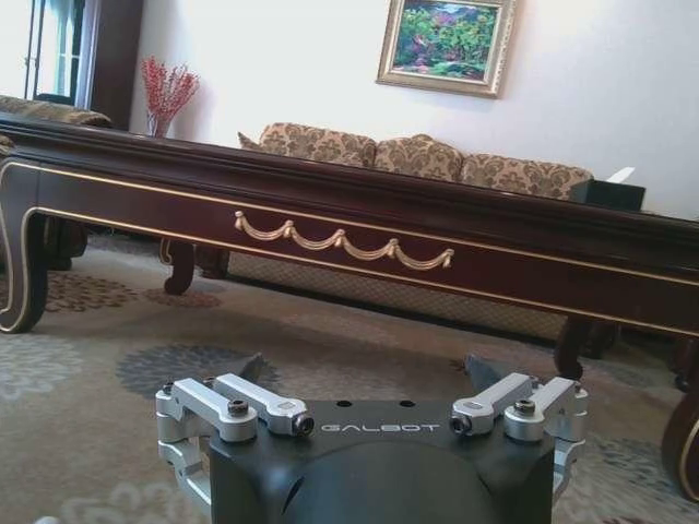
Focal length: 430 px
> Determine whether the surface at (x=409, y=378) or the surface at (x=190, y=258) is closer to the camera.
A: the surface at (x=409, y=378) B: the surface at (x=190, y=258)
A
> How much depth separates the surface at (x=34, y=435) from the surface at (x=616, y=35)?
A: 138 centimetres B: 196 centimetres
B
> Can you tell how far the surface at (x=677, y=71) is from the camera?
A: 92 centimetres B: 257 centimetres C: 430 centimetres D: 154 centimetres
B
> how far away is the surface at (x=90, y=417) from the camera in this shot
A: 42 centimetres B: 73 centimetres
B
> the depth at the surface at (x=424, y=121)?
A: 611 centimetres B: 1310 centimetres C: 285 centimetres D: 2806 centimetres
C
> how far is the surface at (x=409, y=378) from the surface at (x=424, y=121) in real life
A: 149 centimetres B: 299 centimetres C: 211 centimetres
C
